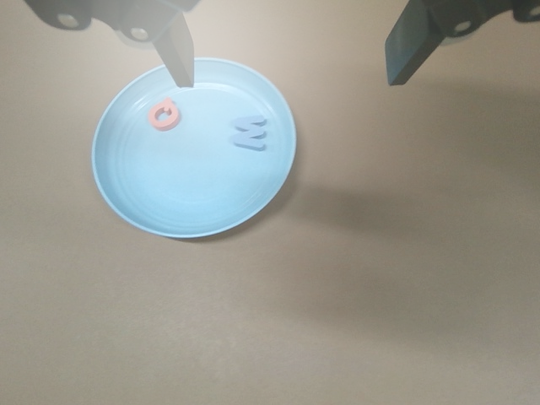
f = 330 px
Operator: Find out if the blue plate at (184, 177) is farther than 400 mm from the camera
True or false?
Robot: false
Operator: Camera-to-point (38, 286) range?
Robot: about 295 mm
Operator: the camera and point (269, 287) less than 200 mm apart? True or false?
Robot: false
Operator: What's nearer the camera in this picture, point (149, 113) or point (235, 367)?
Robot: point (235, 367)
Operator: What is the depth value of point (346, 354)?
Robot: about 269 mm
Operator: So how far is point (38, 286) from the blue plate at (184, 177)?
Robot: about 164 mm
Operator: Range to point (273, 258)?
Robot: about 297 mm
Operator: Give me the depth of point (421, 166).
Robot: about 323 mm
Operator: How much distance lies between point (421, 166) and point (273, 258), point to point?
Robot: about 173 mm
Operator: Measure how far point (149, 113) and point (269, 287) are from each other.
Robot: about 215 mm
